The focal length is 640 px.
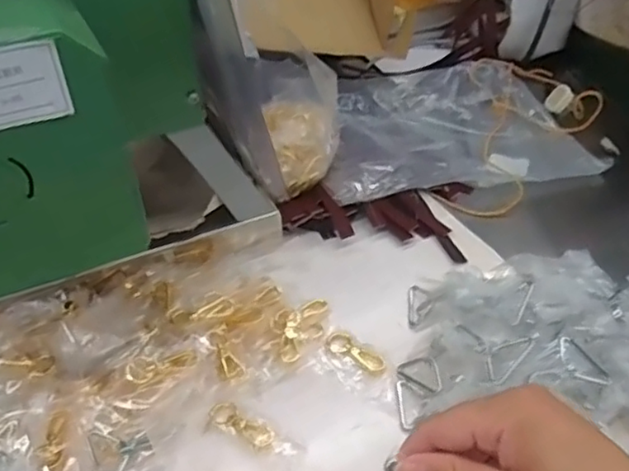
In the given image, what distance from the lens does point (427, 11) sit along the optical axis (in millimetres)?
1059

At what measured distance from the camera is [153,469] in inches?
18.22

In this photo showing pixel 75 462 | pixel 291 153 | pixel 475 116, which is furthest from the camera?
pixel 475 116

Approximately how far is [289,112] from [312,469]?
15.92 inches

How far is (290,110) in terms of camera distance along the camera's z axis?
0.731m

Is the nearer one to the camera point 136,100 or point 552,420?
point 552,420

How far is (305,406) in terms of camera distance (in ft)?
1.683

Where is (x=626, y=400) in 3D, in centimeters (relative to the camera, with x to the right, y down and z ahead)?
(23.9, 12.6, 48.8)

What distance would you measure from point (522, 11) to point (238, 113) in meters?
0.547

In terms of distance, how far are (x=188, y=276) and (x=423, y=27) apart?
0.676 metres

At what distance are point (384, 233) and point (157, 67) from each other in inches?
11.64

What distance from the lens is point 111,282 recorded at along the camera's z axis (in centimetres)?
58.2

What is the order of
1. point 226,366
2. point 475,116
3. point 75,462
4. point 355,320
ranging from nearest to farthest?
point 75,462, point 226,366, point 355,320, point 475,116

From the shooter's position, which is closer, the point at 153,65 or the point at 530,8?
the point at 153,65

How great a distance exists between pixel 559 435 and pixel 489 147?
560 millimetres

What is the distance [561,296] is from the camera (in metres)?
0.546

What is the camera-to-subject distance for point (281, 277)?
2.031 feet

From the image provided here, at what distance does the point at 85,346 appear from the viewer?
0.515 metres

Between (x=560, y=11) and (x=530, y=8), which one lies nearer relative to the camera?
(x=530, y=8)

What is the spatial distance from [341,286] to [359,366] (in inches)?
3.92

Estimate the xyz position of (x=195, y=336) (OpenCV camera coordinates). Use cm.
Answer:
(-10.1, 8.6, 54.3)

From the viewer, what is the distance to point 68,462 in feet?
1.512

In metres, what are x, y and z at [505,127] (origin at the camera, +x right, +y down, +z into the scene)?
(0.249, -0.141, 0.842)
